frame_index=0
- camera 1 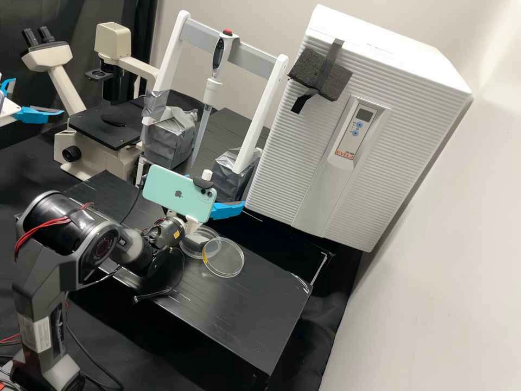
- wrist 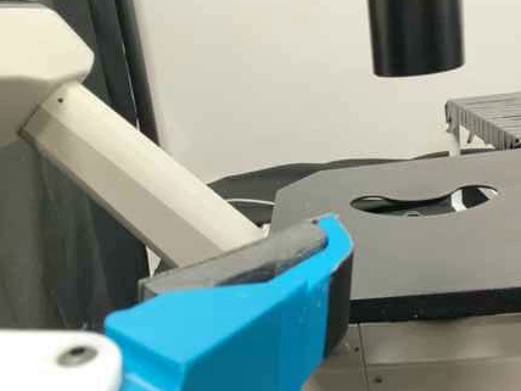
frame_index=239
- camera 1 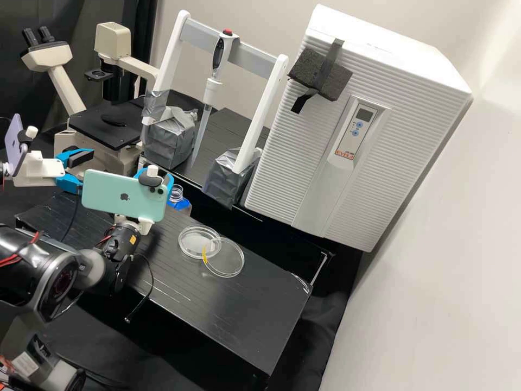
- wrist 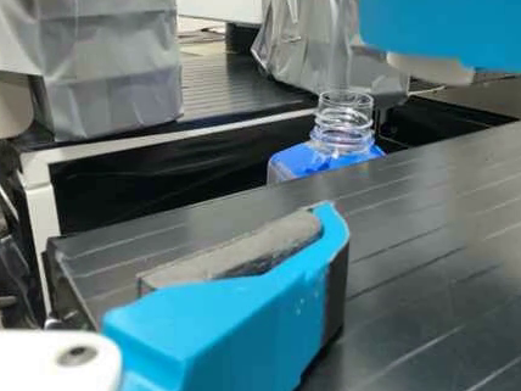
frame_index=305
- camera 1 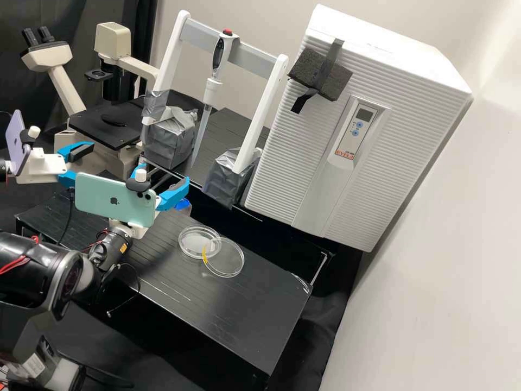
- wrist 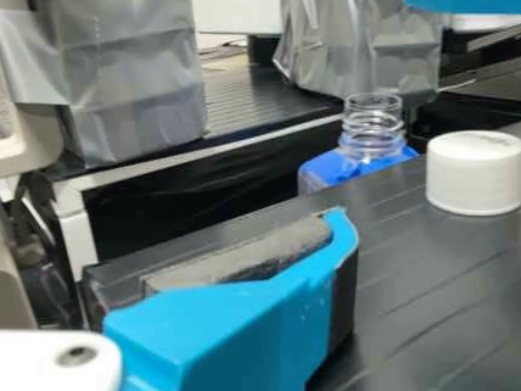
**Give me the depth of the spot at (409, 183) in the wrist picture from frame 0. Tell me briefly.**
It's 13.9 in away.

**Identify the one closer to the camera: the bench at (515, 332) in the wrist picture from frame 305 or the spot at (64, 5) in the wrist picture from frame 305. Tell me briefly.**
The bench at (515, 332) in the wrist picture from frame 305 is closer.

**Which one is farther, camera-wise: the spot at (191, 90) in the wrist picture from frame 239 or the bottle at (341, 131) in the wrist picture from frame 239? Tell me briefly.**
The spot at (191, 90) in the wrist picture from frame 239.

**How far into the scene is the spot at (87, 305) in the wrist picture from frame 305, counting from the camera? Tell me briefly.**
The spot at (87, 305) in the wrist picture from frame 305 sits about 8.4 in away.

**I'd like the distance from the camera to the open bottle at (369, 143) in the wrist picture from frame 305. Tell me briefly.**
Its depth is about 12.1 in.

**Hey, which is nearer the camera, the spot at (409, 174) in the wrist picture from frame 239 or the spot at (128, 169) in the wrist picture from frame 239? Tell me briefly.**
That would be the spot at (409, 174) in the wrist picture from frame 239.

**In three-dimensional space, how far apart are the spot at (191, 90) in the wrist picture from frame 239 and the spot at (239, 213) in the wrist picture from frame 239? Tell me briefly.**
That's roughly 9.7 in.

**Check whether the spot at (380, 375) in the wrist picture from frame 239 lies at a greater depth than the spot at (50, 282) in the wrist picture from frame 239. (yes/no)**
No

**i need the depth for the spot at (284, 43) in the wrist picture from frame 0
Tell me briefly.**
That's 42.5 in.

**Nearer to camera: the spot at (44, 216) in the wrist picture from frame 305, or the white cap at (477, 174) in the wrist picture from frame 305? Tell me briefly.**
The white cap at (477, 174) in the wrist picture from frame 305.

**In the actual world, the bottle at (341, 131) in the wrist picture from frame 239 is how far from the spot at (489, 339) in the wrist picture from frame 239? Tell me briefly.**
Roughly 6.8 in.

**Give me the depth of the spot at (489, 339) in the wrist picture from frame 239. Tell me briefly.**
6.3 in, roughly.

